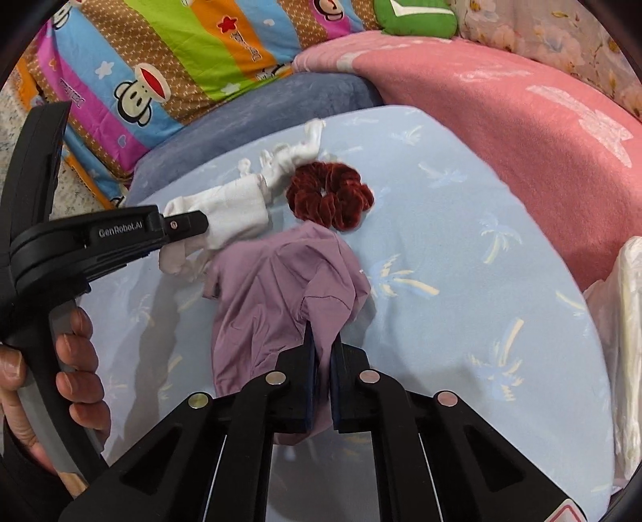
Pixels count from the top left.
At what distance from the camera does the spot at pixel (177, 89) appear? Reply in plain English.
Measured from the camera, the spot at pixel (177, 89) is 0.541 metres away.
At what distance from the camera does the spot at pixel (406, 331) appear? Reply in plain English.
Measured from the camera, the spot at pixel (406, 331) is 0.141 metres away.
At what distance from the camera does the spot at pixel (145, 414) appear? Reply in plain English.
Measured from the camera, the spot at pixel (145, 414) is 0.151 metres away.
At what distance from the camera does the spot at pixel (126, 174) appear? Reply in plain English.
Measured from the camera, the spot at pixel (126, 174) is 0.640 metres away.
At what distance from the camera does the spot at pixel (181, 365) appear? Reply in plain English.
Measured from the camera, the spot at pixel (181, 365) is 0.169 metres away.
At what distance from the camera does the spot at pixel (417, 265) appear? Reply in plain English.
Measured from the camera, the spot at pixel (417, 265) is 0.163 metres away.
